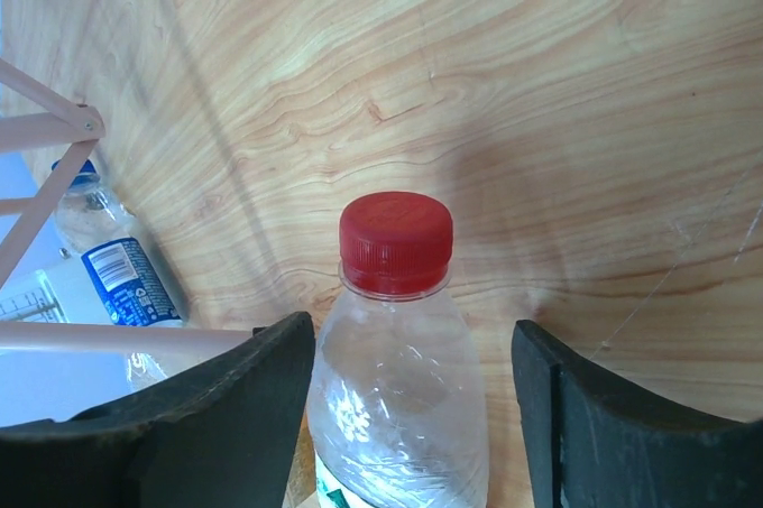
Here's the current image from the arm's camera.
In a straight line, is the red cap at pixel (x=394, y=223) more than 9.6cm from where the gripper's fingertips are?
no
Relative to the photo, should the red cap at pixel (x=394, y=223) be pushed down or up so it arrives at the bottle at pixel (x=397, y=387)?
down
